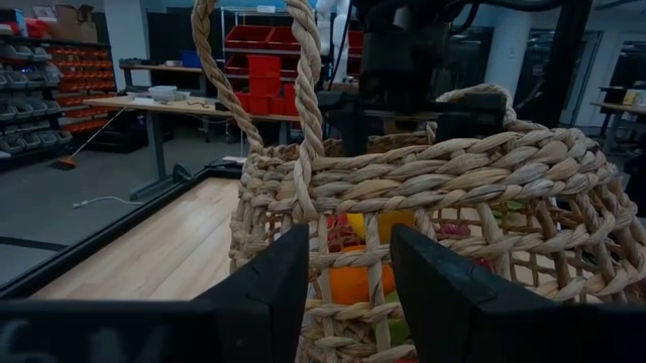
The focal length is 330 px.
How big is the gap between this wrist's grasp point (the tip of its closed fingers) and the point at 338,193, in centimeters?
5.9

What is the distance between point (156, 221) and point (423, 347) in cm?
57.3

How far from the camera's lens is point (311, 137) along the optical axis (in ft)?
0.57

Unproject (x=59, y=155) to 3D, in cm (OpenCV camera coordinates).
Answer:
(-294.8, -32.2, 357.6)

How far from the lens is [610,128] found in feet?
13.33

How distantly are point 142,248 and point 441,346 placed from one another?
506mm

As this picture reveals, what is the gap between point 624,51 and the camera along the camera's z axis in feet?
13.81

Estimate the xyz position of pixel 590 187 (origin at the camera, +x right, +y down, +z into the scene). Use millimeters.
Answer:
(124, 1, 151)

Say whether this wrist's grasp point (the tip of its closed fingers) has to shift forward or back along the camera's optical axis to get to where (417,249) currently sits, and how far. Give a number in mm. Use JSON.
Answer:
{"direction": "back", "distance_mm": 25}

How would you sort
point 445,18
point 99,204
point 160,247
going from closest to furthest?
point 445,18 → point 160,247 → point 99,204

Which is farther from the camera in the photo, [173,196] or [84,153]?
[84,153]

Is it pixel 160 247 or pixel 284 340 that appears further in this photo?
pixel 160 247

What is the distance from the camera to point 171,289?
39.4cm

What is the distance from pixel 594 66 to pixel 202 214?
219.18 inches

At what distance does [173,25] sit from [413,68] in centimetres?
424.2

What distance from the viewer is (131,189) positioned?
9.421ft

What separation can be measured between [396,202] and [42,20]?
4762 millimetres

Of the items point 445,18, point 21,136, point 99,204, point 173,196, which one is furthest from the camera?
point 21,136

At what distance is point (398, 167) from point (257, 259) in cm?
10.0

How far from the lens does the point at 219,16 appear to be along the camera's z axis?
349.7 centimetres

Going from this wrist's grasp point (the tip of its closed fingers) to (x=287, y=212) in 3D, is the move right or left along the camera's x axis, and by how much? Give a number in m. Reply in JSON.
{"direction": "left", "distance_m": 0.030}

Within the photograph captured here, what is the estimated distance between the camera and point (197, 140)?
399.1 cm

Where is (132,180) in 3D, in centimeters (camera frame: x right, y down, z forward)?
(-181.0, -3.6, 304.9)

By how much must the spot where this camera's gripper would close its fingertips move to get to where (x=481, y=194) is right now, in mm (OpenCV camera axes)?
(60, -15, 37)

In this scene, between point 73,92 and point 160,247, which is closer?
point 160,247

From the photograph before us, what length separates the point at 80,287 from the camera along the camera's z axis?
391 mm

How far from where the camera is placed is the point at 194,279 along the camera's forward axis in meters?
0.41
